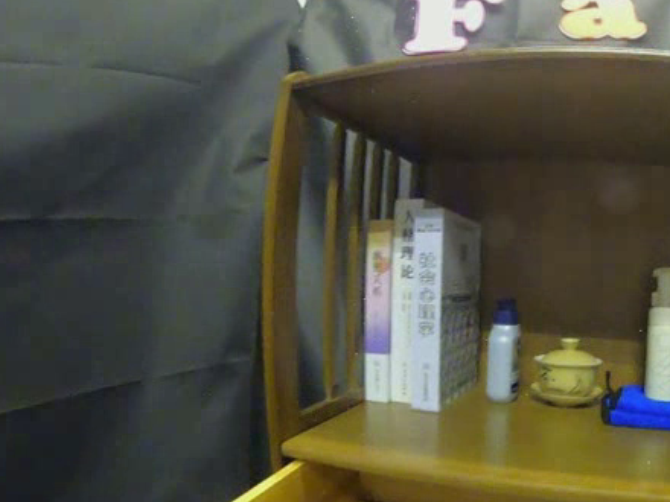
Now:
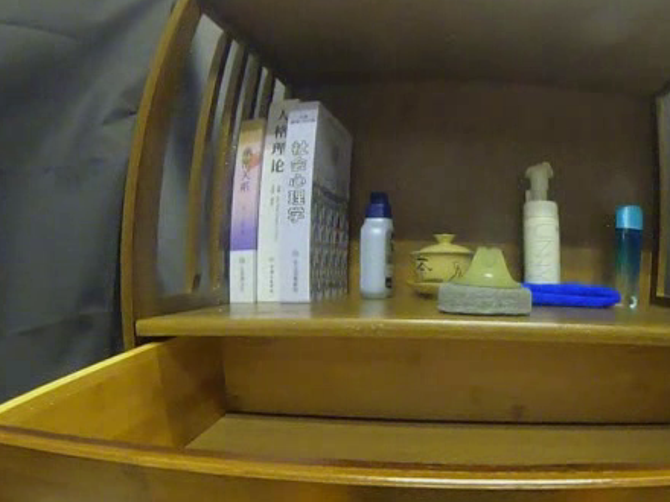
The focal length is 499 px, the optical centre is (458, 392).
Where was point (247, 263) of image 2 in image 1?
[381, 366]
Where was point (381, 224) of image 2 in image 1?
[508, 331]
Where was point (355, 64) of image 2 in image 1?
[478, 145]
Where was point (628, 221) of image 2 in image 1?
out of view
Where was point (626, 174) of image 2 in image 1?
out of view
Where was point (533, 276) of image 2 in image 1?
[653, 387]
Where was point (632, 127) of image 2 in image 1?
out of view
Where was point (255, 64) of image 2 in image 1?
[375, 149]
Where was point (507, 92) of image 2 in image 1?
[639, 174]
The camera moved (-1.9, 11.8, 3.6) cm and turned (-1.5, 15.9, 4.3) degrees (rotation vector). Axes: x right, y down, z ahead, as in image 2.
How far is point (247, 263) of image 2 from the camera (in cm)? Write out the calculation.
Same point in image 1: (381, 366)
Lens distortion: too large to triangulate
Depth ≈ 47.7 cm
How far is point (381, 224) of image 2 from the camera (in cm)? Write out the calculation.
Same point in image 1: (508, 331)
Lens distortion: too large to triangulate
Depth ≈ 51.6 cm
